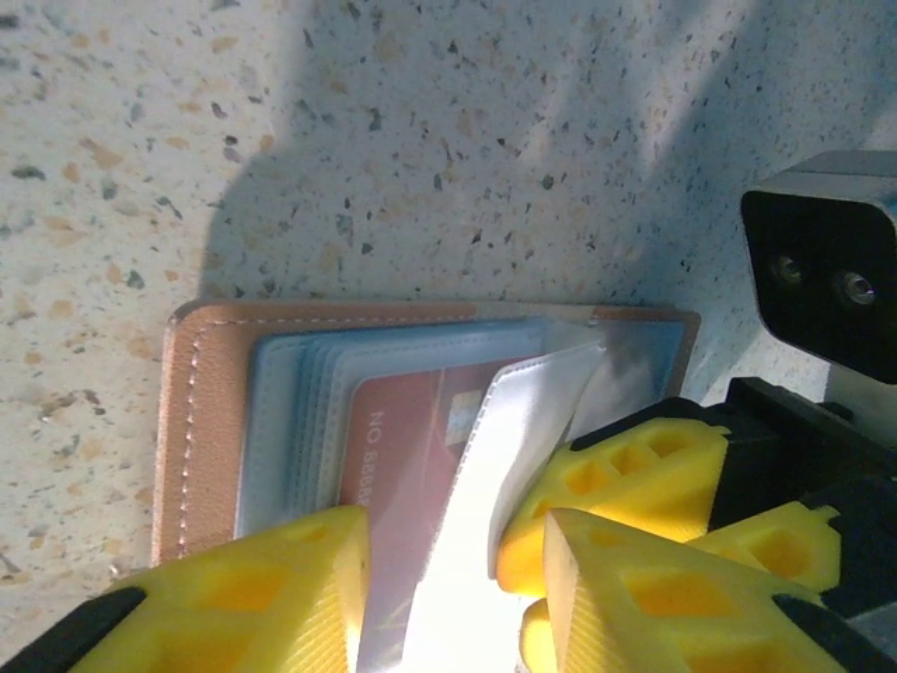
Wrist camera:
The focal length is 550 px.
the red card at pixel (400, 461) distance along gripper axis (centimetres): 1.3
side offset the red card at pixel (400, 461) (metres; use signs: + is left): 0.011
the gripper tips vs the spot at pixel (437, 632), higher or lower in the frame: higher
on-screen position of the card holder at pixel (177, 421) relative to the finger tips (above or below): above
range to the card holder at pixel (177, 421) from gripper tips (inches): 1.9
